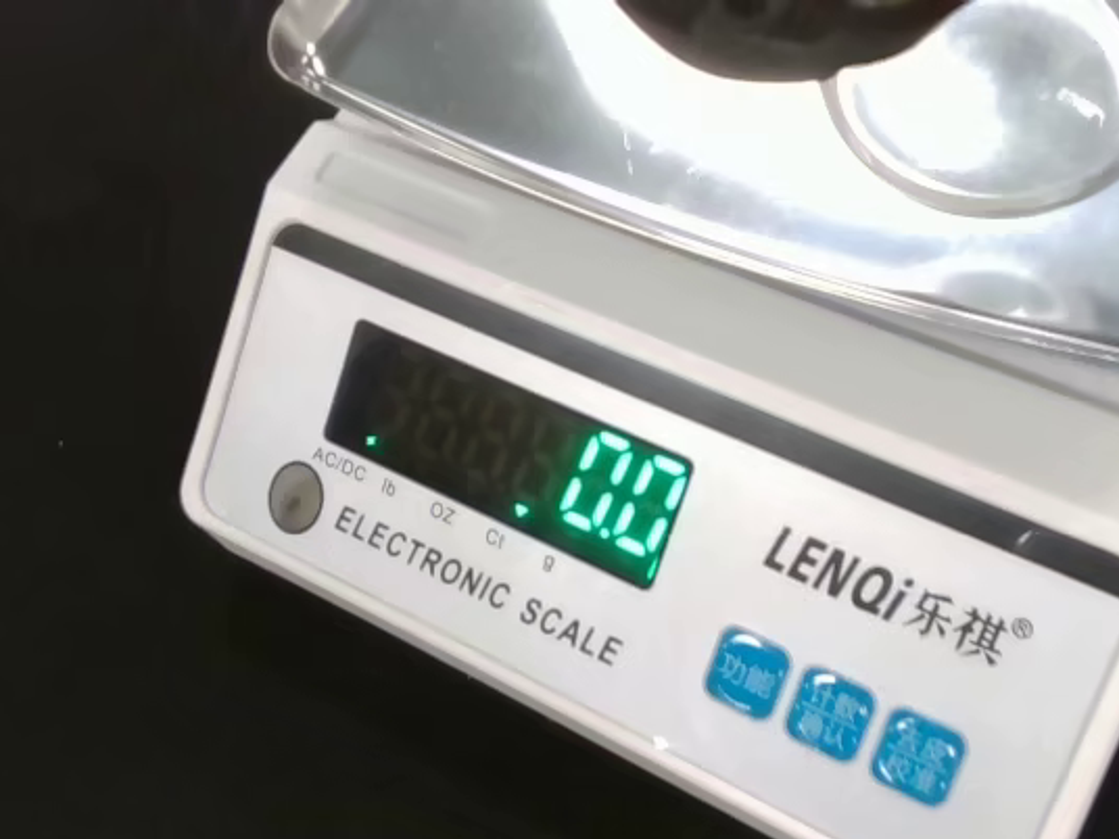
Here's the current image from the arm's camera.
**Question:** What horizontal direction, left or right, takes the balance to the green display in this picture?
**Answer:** Left

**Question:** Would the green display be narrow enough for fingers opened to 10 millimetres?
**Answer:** No

